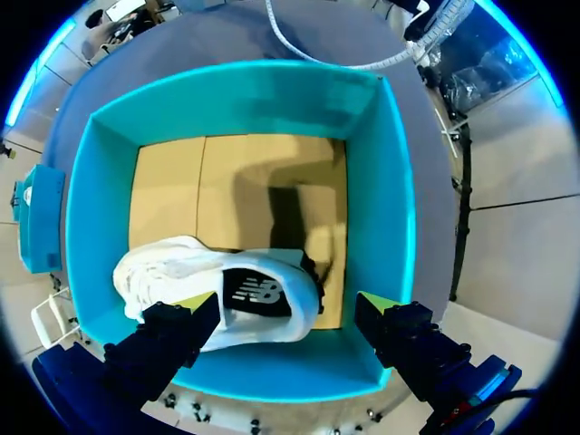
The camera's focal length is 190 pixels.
[request] Tell me the distance from the viewpoint to the spot at pixel x=217, y=178. (in cm) Round it. Write numbers in words.
[reply] twenty-six centimetres
[request] Find the distance between the spot at pixel x=378, y=180 and the camera. (in cm) Round it. Write numbers in words.
[reply] seventeen centimetres
[request] does the spot at pixel x=313, y=301 exceed 30 centimetres in distance from the camera
[reply] no
